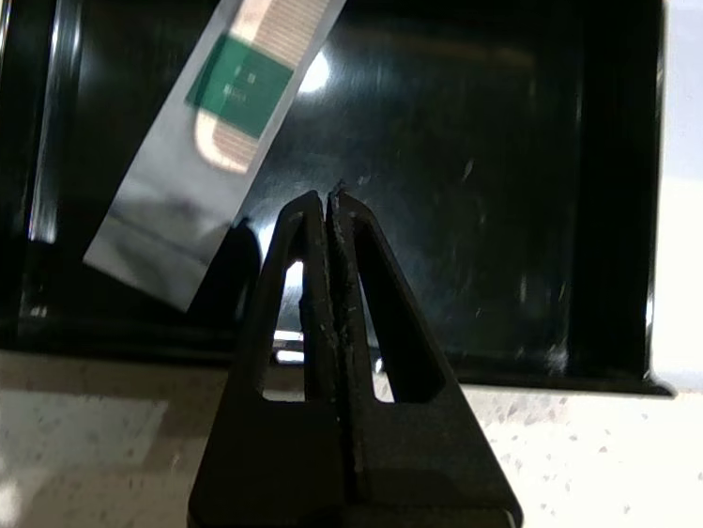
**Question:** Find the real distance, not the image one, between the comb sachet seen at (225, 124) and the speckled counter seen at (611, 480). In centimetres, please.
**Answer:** around 19.4 centimetres

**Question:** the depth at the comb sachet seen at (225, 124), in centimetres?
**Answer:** around 20.2 centimetres

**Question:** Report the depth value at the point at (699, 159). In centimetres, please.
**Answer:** around 44.1 centimetres

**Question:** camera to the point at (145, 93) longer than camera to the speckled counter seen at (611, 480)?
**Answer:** no

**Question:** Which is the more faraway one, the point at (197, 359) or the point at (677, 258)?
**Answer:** the point at (677, 258)

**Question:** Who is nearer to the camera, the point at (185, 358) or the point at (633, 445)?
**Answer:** the point at (185, 358)

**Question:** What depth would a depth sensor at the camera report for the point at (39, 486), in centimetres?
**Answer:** around 19.4 centimetres

